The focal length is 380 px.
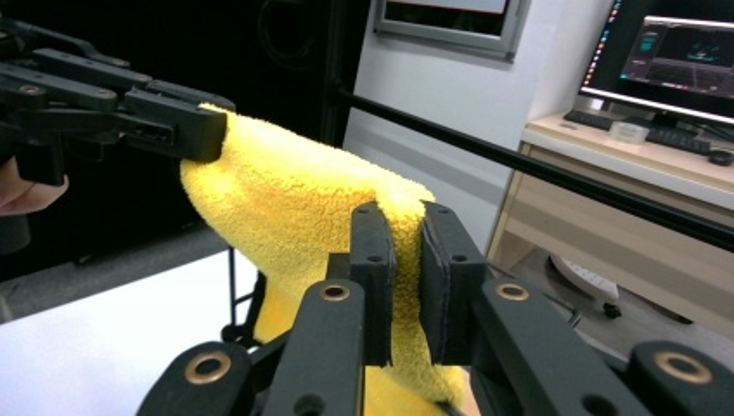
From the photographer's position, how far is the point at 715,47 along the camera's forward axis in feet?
3.959

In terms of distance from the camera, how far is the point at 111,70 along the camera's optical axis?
0.180 m

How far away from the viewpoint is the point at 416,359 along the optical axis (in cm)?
9.8

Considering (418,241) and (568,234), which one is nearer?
(418,241)

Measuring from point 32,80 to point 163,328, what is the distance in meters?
0.419

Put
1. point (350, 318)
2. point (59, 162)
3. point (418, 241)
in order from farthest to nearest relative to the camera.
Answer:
point (59, 162)
point (418, 241)
point (350, 318)

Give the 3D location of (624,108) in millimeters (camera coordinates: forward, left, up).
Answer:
(1507, -1040, 401)

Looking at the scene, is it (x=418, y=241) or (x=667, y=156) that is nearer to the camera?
(x=418, y=241)

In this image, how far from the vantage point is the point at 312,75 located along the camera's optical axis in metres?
1.474

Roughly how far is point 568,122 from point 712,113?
1.432 ft

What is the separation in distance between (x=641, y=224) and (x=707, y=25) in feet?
2.275

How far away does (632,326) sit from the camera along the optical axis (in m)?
1.521

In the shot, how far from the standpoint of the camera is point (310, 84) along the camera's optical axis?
5.304 ft

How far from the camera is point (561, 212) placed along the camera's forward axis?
1310 mm

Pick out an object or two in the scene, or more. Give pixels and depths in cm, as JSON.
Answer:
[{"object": "yellow towel", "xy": [303, 189], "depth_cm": 13.6}]

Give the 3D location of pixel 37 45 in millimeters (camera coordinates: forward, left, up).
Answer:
(175, 154, 76)

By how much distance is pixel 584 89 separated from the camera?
149.8 cm

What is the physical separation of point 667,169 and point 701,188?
0.092m
